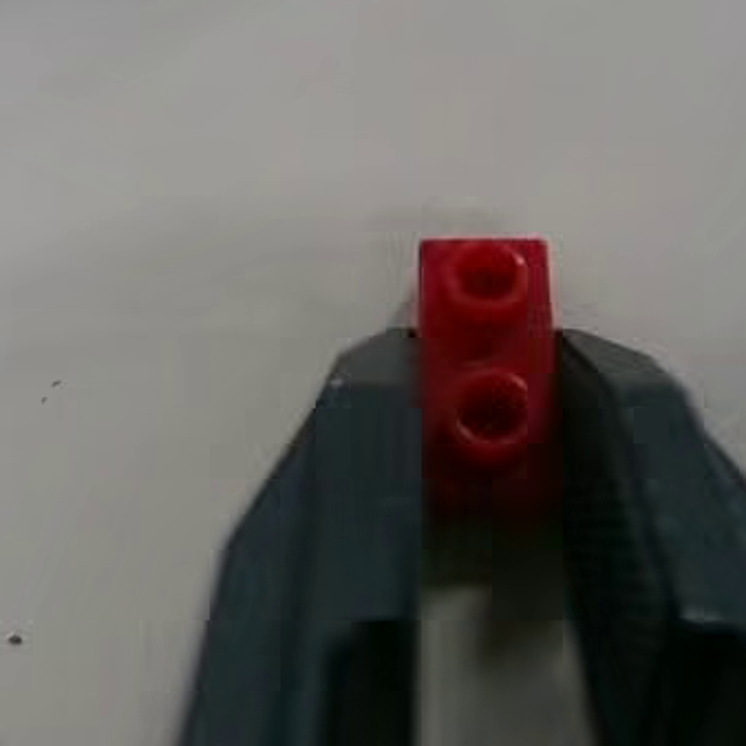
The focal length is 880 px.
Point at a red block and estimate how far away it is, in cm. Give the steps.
Position in the image: (482, 292)
Edge pixels: (482, 240), (491, 518)
Size in pixels = sqrt((491 - 482)**2 + (518 - 240)**2) = 278 px
True size ~ 3.0 cm
Distance = focal length * true size / size in pixels = 880 * 3.0 / 278 = 9.5 cm
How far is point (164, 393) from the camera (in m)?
0.106
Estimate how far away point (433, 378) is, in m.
0.092
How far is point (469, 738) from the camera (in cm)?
8.1
